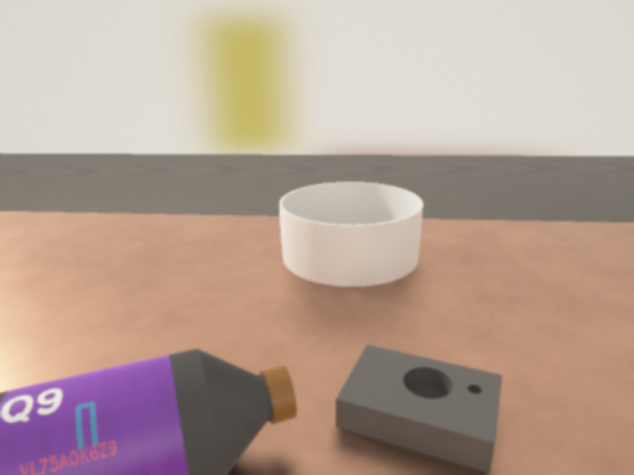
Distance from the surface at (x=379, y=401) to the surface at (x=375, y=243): 19.0 cm
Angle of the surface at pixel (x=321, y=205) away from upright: 1°
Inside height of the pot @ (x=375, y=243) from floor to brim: 6.1 cm
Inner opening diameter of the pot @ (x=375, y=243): 14.7 cm
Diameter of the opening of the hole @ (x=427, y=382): 3.0 cm
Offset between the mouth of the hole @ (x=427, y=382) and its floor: 1.5 cm
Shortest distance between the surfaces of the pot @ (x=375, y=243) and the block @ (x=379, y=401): 12.7 cm
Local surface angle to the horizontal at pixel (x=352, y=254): 89°
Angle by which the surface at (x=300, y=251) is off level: 89°
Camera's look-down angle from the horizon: 22°
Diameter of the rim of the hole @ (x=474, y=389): 0.9 cm
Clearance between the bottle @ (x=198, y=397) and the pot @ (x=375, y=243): 18.4 cm
